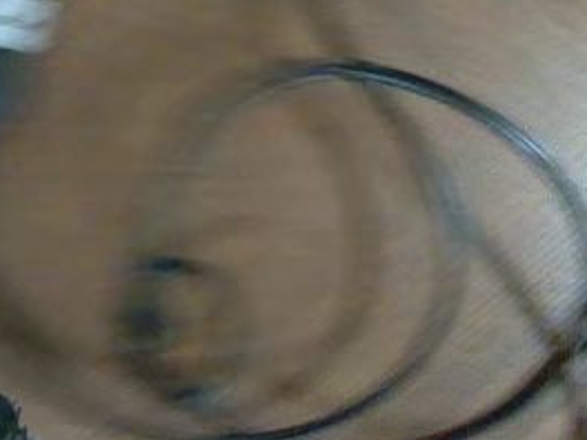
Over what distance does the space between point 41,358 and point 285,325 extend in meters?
0.06

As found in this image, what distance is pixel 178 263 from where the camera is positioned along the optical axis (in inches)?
7.31

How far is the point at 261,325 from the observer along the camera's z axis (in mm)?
189

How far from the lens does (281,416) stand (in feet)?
0.63

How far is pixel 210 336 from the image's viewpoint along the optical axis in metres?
0.19

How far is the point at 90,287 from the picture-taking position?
18.5cm

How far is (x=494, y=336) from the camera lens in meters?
0.19

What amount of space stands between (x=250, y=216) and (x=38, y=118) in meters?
0.06

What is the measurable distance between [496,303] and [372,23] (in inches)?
3.24

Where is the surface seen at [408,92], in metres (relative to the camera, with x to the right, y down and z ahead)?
(0.030, -0.034, 0.187)

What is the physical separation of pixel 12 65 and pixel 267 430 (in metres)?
0.11

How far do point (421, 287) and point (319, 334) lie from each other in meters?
0.03

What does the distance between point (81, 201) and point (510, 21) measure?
120 millimetres

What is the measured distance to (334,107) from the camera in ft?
0.61

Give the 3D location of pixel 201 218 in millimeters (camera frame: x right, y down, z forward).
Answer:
(-22, 0, 185)

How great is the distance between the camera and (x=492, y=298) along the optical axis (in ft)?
0.63

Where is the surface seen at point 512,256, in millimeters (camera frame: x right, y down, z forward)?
(60, 10, 193)

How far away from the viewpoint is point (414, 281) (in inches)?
7.52
